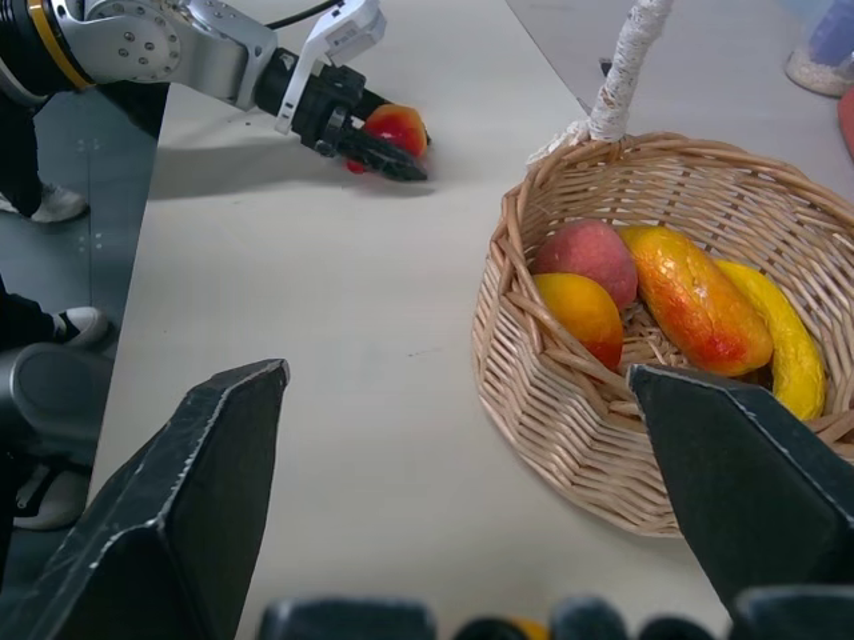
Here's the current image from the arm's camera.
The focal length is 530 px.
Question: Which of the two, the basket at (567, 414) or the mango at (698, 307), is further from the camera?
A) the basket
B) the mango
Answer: B

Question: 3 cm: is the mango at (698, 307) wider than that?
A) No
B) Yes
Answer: B

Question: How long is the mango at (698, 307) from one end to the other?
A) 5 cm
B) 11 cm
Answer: B

